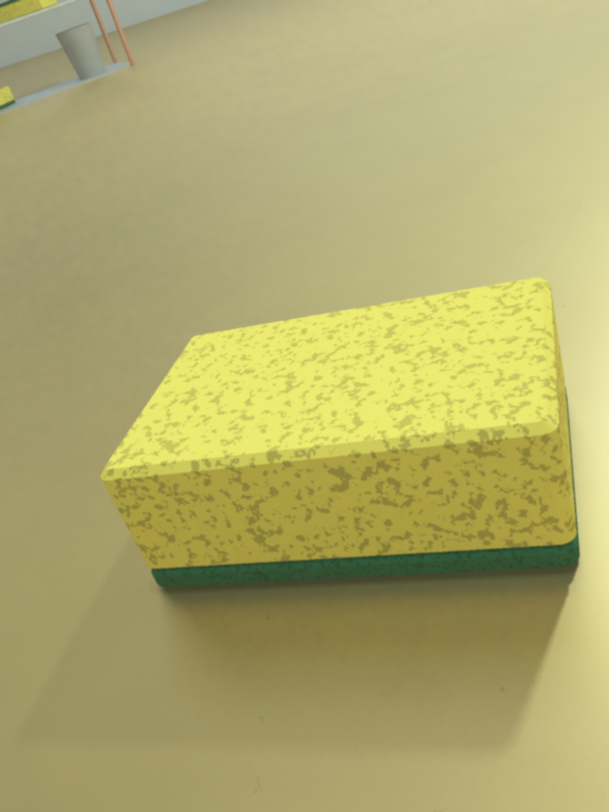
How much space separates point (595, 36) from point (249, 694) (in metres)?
0.625

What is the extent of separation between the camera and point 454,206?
1.324 feet

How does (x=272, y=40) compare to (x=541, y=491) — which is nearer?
(x=541, y=491)

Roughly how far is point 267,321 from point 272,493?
0.564 ft

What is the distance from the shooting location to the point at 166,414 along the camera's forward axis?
21.6 cm

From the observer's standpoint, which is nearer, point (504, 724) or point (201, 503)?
point (504, 724)

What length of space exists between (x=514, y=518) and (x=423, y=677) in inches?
1.57

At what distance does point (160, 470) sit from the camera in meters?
0.195

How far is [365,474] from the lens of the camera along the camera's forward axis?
18.0 cm

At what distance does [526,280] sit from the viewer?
22.0 centimetres

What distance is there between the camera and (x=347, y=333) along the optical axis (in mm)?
225

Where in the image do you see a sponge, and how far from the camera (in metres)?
(358, 446), 0.177 metres

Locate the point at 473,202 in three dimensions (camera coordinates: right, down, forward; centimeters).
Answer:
(8.5, -10.2, 40.0)

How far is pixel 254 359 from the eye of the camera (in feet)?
0.748

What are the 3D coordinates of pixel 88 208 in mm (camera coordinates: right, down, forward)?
(-176, -160, 649)

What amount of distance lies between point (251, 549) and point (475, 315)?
0.085m

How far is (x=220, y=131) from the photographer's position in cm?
76.4

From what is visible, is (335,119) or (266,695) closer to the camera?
(266,695)
